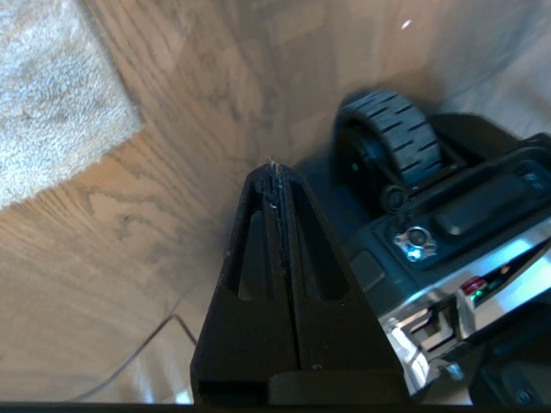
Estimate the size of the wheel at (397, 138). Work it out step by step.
Physical size ≈ 11.7 cm
Edge pixels: (336, 138), (437, 138)
Apparent size = 437 - 336 = 101 px
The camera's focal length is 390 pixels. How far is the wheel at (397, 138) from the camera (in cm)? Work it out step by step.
Depth = focal length * physical size / apparent size = 390 * 11.7 / 101 = 45.2 cm
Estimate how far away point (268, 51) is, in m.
0.392
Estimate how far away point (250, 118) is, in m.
0.453
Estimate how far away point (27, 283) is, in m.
0.500
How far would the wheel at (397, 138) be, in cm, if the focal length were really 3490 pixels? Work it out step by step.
Depth = focal length * physical size / apparent size = 3490 * 11.7 / 101 = 404.3 cm
